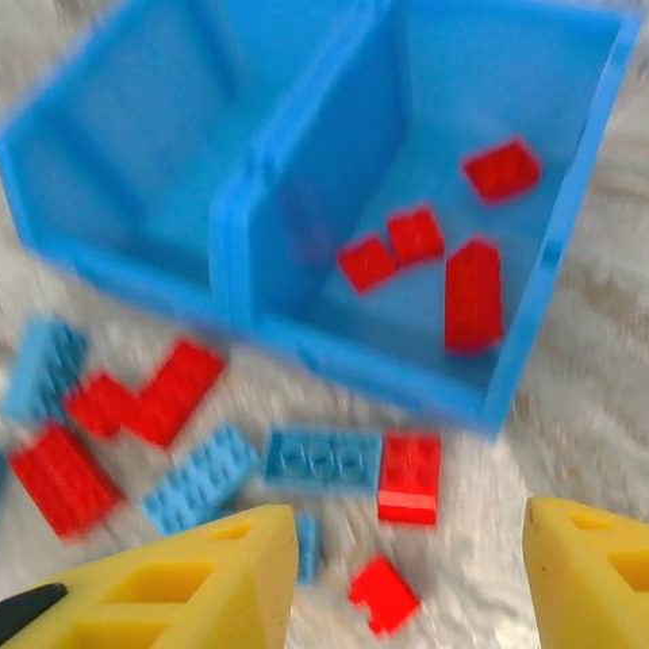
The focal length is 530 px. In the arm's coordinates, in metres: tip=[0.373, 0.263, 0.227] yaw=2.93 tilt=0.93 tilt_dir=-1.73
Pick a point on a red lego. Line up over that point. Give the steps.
Red lego: pixel (379, 587)
Spot straight below the gripper: (437, 578)
Error right in the picture ≈ -0.028 m
Error up in the picture ≈ -0.005 m
Picture right, in the arm's axes = (cos(yaw), sin(yaw)) = (cos(2.93), sin(2.93)) = (-0.978, 0.210)
Picture up, in the arm's axes = (-sin(yaw), cos(yaw)) = (-0.210, -0.978)
Move = error right * picture right + error up * picture up = -0.028 * (-0.978, 0.210) + (-0.005) * (-0.210, -0.978) = (0.028, -0.001) m
Goal = tip + move = (0.373, 0.263) + (0.028, -0.001) = (0.401, 0.262) m
Length of the move = sqrt(0.028^2 + (-0.001)^2) = 0.028 m
Already lined up (within 0.02 m)? 0.028 >= 0.02, so no
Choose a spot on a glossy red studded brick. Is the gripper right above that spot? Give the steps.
Glossy red studded brick: pixel (411, 456)
Spot straight below the gripper: (437, 578)
Error right in the picture ≈ -0.011 m
Error up in the picture ≈ 0.059 m
Picture right, in the arm's axes = (cos(yaw), sin(yaw)) = (cos(2.93), sin(2.93)) = (-0.978, 0.210)
Picture up, in the arm's axes = (-sin(yaw), cos(yaw)) = (-0.210, -0.978)
Move = error right * picture right + error up * picture up = -0.011 * (-0.978, 0.210) + 0.059 * (-0.210, -0.978) = (-0.002, -0.060) m
Goal = tip + move = (0.373, 0.263) + (-0.002, -0.060) = (0.371, 0.203) m
Length of the move = sqrt((-0.002)^2 + (-0.060)^2) = 0.060 m
Lined up (within 0.02 m)? 0.060 >= 0.02, so no
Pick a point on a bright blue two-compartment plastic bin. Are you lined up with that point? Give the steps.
Bright blue two-compartment plastic bin: pixel (195, 165)
Spot straight below the gripper: (437, 578)
Error right in the picture ≈ -0.174 m
Error up in the picture ≈ 0.292 m
Picture right, in the arm's axes = (cos(yaw), sin(yaw)) = (cos(2.93), sin(2.93)) = (-0.978, 0.210)
Picture up, in the arm's axes = (-sin(yaw), cos(yaw)) = (-0.210, -0.978)
Move = error right * picture right + error up * picture up = -0.174 * (-0.978, 0.210) + 0.292 * (-0.210, -0.978) = (0.109, -0.322) m
Goal = tip + move = (0.373, 0.263) + (0.109, -0.322) = (0.482, -0.059) m
Length of the move = sqrt(0.109^2 + (-0.322)^2) = 0.340 m
Lined up (within 0.02 m)? 0.340 >= 0.02, so no
